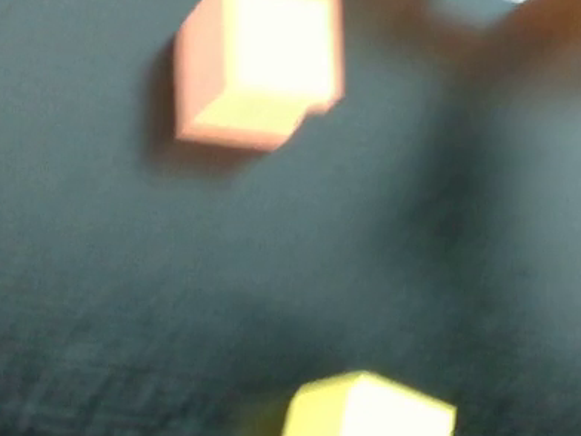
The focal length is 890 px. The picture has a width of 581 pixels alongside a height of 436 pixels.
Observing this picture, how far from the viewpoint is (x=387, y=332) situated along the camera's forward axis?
312mm

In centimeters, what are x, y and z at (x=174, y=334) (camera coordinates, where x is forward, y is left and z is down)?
(27.3, 3.5, 3.5)

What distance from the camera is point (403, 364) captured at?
31.1cm

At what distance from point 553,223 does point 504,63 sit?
0.07m

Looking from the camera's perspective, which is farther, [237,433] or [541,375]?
[541,375]

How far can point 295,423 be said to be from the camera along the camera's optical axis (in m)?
0.28

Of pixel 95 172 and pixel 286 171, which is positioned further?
pixel 286 171

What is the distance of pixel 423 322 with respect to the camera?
32.1 centimetres

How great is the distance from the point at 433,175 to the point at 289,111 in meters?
0.08

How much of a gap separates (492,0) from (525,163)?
0.07 meters

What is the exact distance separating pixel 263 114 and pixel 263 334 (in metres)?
0.07

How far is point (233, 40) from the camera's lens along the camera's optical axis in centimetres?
26.8

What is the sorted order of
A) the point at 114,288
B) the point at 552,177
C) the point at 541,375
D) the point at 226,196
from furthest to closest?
the point at 552,177
the point at 541,375
the point at 226,196
the point at 114,288

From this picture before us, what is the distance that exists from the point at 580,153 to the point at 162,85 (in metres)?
0.20

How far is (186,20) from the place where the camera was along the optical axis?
30.7 centimetres

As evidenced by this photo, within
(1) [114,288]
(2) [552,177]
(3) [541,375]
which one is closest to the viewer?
(1) [114,288]

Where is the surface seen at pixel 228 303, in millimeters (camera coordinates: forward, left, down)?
(285, 19, 27)

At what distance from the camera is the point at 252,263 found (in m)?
0.29

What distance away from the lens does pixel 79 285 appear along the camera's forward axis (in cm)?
26.4

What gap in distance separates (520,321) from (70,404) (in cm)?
17.6

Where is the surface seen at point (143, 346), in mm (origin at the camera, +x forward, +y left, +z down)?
(268, 43, 38)

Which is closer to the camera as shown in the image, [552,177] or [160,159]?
[160,159]

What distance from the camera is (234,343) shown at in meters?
0.28
